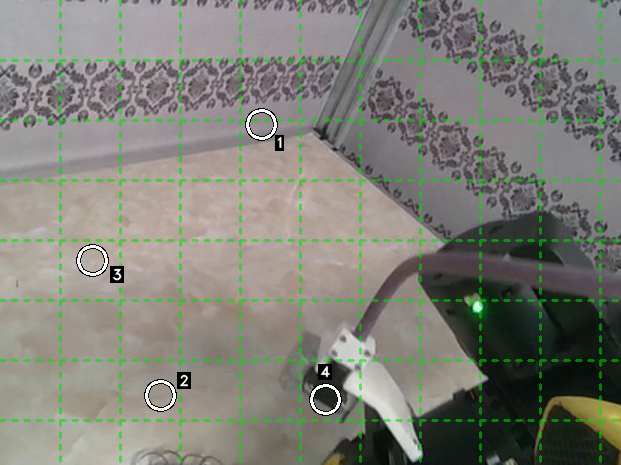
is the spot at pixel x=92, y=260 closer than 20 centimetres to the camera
Nope

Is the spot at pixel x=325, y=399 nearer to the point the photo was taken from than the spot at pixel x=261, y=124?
Yep

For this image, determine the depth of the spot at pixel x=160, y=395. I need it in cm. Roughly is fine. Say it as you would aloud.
Forty-three centimetres

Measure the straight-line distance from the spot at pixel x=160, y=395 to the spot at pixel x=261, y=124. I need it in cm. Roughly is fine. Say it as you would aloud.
Forty-eight centimetres

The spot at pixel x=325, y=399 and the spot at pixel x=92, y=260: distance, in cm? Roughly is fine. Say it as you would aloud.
Twenty-nine centimetres

